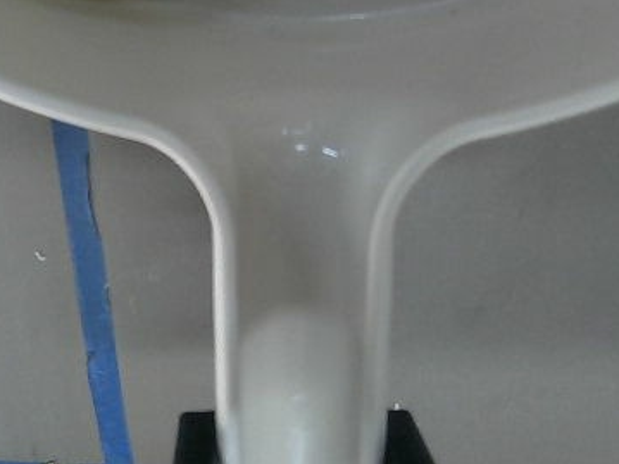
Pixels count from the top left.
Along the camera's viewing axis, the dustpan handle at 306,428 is 16 cm out.
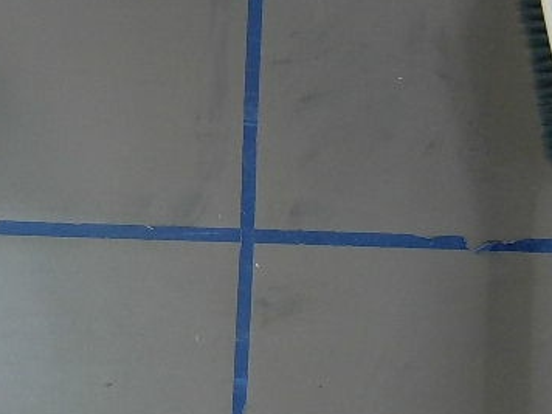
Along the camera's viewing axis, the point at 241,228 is 50 cm out.
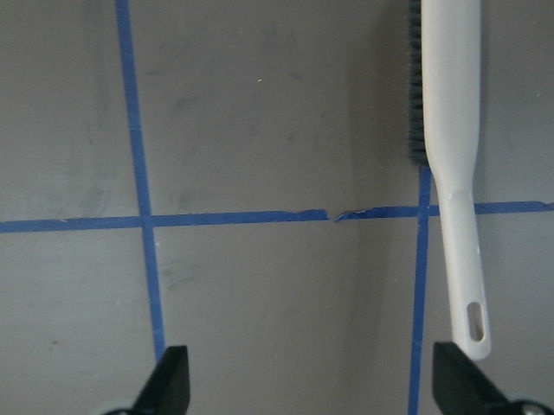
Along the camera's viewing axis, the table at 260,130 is 33 cm out.
